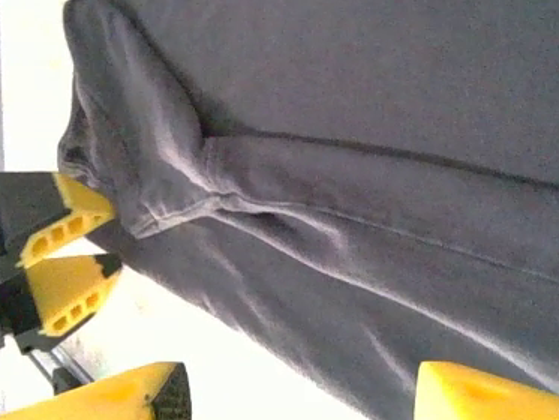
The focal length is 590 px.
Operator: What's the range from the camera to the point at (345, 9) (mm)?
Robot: 241 mm.
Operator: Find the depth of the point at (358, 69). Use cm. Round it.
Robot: 24 cm.
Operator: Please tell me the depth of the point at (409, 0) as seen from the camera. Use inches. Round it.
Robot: 8 in.
